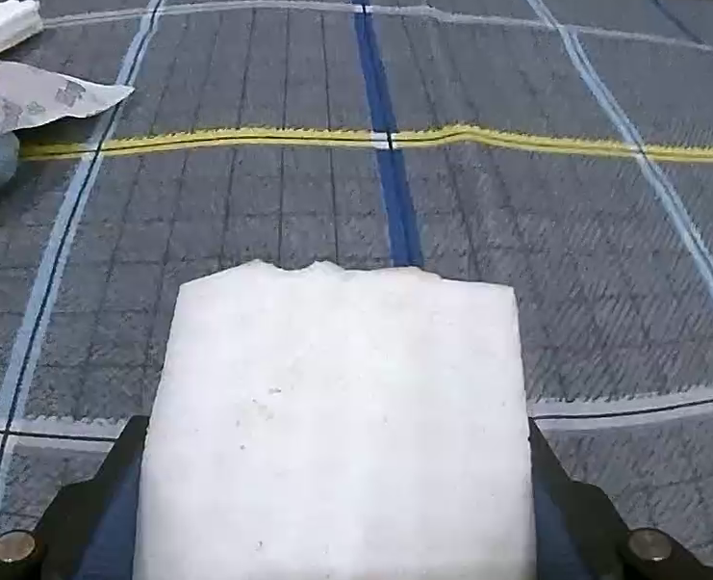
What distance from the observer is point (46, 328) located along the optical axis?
14.7 centimetres

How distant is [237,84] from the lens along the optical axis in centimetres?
22.3

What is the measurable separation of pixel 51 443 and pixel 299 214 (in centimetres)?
9.7

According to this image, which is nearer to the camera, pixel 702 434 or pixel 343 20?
pixel 702 434

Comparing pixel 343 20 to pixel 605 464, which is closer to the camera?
pixel 605 464

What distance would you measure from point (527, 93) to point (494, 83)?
0.015 metres

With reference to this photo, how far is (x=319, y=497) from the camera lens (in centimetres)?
9.1

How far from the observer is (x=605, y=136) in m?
0.218

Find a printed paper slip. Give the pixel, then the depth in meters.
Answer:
[28,101], 0.181 meters

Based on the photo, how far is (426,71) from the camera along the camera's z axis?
0.777ft

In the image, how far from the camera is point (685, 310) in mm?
163

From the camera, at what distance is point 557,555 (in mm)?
81

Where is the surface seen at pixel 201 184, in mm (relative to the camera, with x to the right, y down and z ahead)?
(-50, -34, 185)

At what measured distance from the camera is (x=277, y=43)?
24.6cm

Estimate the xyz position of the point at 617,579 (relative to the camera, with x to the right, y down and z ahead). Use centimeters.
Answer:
(3.6, 4.0, 6.9)

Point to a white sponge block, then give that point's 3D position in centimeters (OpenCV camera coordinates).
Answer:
[342, 450], at (-0.2, 2.7, 9.6)

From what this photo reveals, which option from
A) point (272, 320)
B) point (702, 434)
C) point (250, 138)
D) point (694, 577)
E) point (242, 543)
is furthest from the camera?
point (250, 138)

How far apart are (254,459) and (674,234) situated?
16.2 cm

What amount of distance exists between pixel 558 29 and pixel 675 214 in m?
0.142
